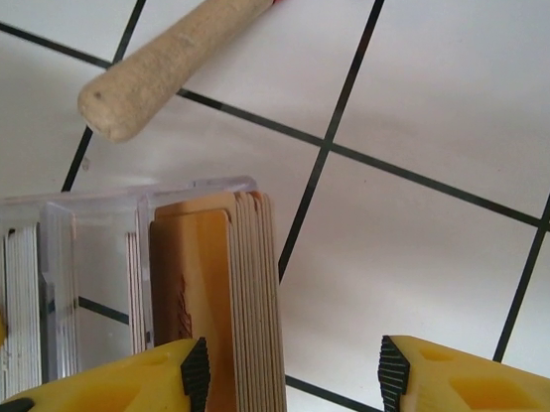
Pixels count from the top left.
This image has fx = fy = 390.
Q1. Estimate depth: the surface at column 25, row 148.
A1. 17.4 centimetres

Q2. dist the surface at column 195, row 93 to the surface at column 343, row 205?
A2. 8.1 centimetres

Q3. Taking depth into account, what's the distance between the surface at column 481, row 42 and the surface at column 406, row 106?
A3. 4.5 centimetres

Q4. Can you tell how far the surface at column 513, row 211 is from the camera?
A4. 16.6 centimetres

Q5. Give the 3D distance separating the surface at column 513, row 211 and the surface at column 25, row 148.
A5. 21.5 centimetres

Q6. The surface at column 311, row 130 is how far from the camera?
A6. 17.1 centimetres

Q7. What's the depth to the surface at column 406, row 106?
A7. 17.0 centimetres

